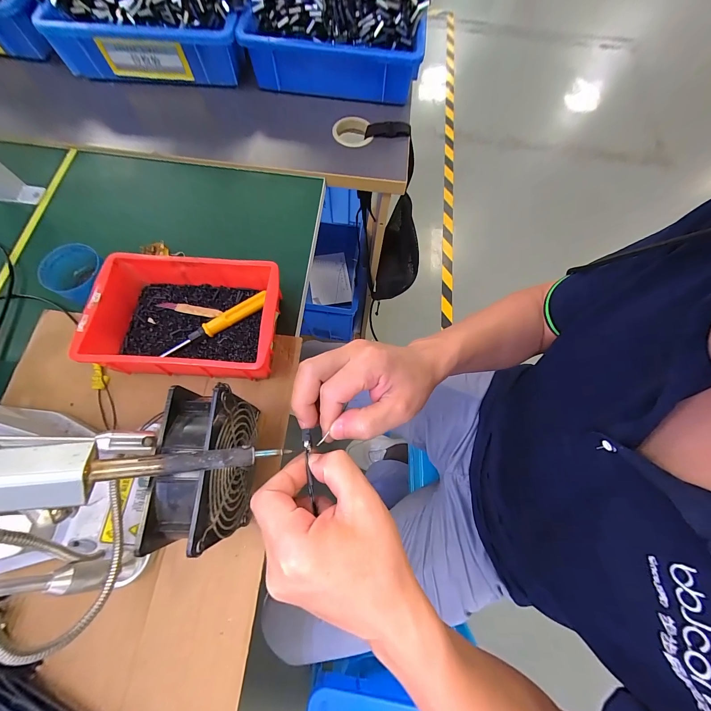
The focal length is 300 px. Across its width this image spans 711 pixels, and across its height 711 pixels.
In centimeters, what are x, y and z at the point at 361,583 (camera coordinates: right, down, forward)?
(0.4, 13.7, 18.1)

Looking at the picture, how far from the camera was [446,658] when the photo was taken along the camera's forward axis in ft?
0.599

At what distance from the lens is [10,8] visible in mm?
458

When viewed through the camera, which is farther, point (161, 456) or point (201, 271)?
point (201, 271)

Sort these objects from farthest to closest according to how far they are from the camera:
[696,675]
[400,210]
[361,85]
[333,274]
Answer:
[333,274] > [400,210] > [361,85] > [696,675]

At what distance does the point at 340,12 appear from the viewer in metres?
0.466

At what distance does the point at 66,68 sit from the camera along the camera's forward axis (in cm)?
51.1

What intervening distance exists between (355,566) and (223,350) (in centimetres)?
27.3

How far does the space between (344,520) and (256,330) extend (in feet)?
0.824

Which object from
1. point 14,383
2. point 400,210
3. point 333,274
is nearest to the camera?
point 14,383

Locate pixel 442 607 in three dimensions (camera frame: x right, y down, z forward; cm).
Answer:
(12.5, 36.0, 42.9)

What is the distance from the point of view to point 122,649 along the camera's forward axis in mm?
282

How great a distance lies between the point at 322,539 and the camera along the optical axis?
0.182 meters

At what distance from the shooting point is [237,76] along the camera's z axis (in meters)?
0.509

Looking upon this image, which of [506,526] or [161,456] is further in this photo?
[506,526]

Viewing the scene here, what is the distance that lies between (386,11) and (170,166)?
1.364 feet

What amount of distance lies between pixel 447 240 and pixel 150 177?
3.806ft

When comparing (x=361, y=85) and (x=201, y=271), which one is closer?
(x=201, y=271)

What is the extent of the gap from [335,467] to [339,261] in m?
1.052

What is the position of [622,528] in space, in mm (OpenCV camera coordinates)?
(192, 124, 216)

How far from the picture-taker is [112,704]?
0.870 feet

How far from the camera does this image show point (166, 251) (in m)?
0.402

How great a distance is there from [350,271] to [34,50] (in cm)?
86.8
